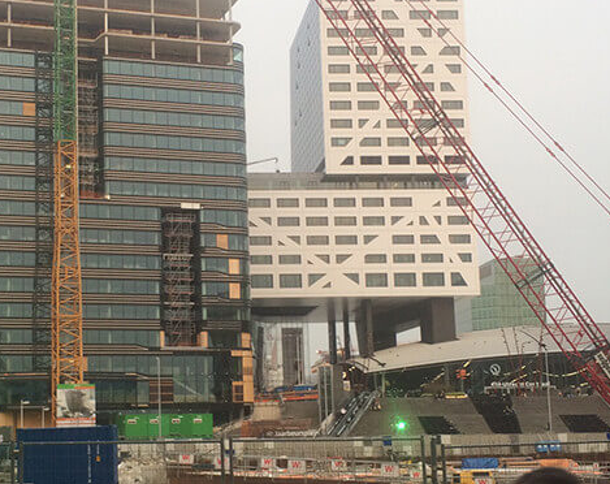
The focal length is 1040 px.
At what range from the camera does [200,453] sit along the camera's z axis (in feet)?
49.5

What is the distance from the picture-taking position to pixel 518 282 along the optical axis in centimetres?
6424

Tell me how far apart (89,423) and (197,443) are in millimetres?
53646

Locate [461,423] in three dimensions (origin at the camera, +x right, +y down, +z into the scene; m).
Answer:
(10.47, 12.31, 71.11)

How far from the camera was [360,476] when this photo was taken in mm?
23616

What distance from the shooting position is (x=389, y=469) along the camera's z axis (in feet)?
68.1

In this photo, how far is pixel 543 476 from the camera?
2970 mm

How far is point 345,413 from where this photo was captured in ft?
259

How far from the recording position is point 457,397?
255 feet

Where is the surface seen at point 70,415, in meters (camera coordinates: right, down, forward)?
(-14.59, 10.84, 63.56)

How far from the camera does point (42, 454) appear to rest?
24788mm

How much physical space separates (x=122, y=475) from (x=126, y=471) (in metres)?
0.51

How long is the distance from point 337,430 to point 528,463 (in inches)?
2357

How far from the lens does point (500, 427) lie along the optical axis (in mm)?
70819

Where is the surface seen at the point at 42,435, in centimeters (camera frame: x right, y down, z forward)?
(-791, 582, 3062)
